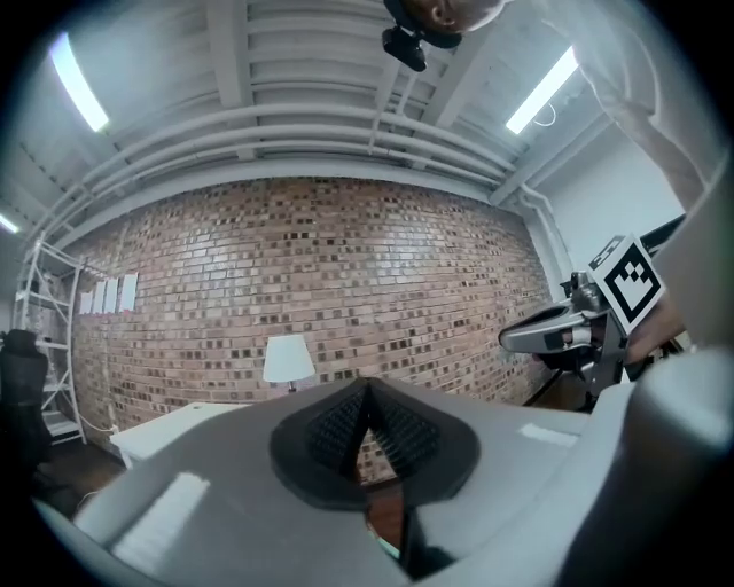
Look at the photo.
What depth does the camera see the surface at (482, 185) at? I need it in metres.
Somewhere near 1.910 metres.

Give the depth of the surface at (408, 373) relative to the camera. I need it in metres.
Somewhere near 1.025 metres.

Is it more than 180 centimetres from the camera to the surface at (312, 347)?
No.

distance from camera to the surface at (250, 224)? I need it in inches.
It's about 40.6 inches away.

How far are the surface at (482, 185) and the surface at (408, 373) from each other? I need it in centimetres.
It's about 258.1 centimetres.

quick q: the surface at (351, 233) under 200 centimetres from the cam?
Yes.

